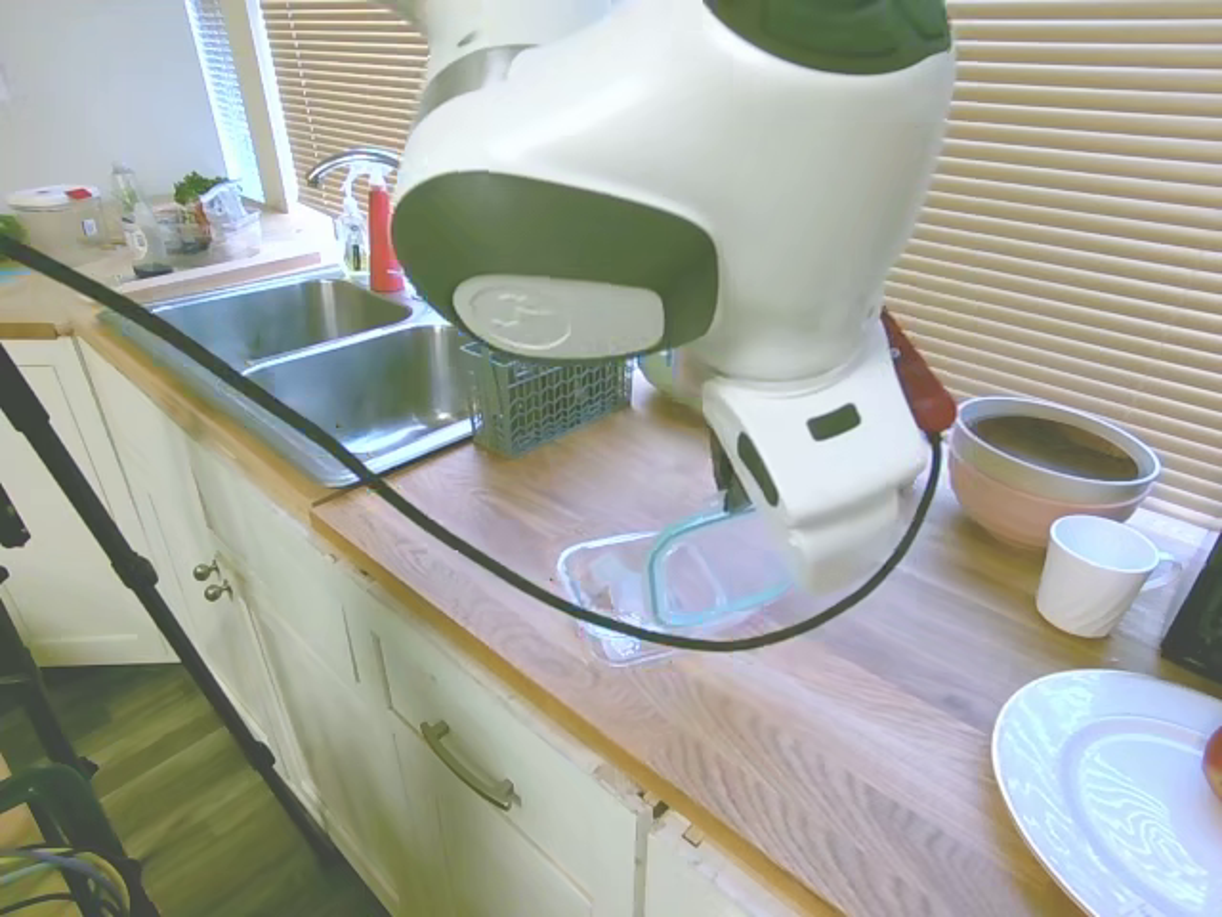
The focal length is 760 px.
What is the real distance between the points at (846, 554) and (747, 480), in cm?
7.1
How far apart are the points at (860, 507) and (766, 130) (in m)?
0.174
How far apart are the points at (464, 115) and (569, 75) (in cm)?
3.6
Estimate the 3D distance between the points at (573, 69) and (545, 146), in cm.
2.3
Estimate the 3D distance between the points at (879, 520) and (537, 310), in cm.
17.6
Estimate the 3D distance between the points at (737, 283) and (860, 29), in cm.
8.2
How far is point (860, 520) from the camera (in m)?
0.323
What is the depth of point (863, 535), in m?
0.329
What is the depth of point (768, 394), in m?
0.304
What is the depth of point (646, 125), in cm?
21.0
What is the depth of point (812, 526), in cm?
31.9
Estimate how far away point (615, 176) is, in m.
0.220
